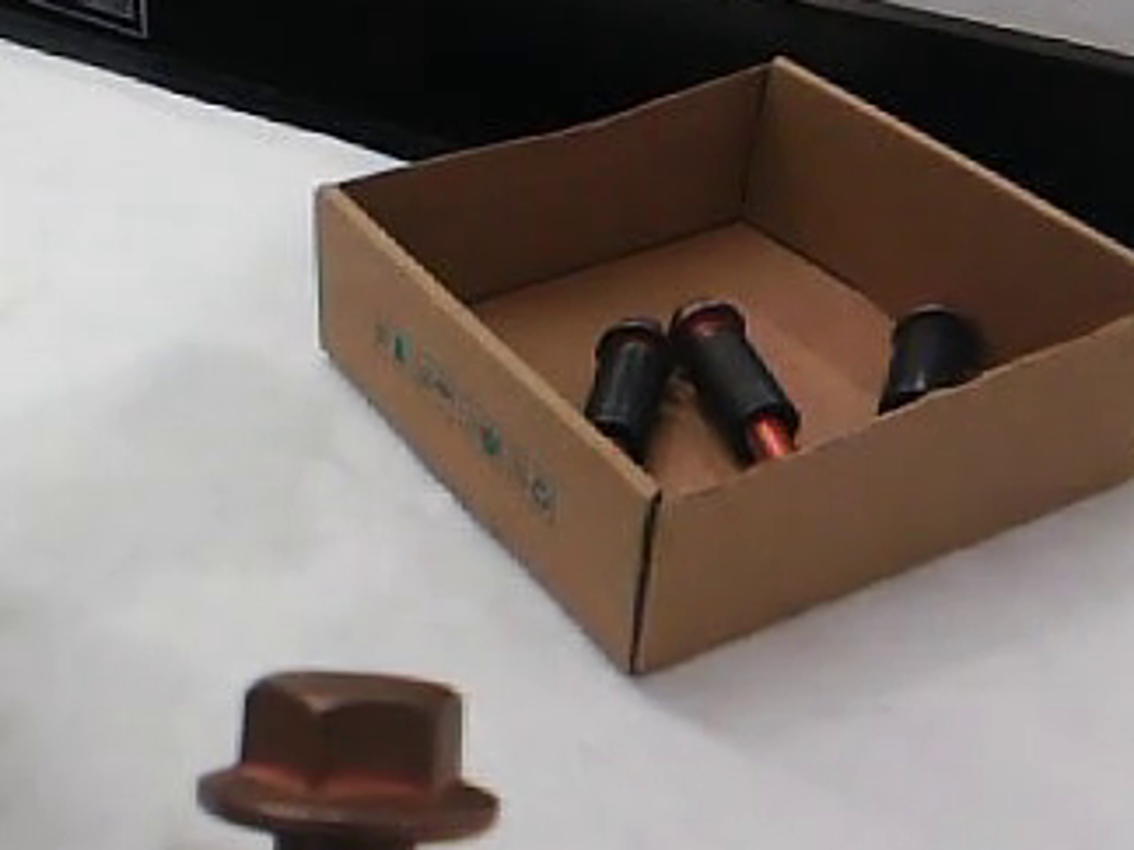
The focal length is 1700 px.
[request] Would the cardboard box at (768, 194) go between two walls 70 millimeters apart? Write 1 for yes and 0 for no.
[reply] 0
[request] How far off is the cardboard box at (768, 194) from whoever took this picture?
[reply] Close to 19 inches.
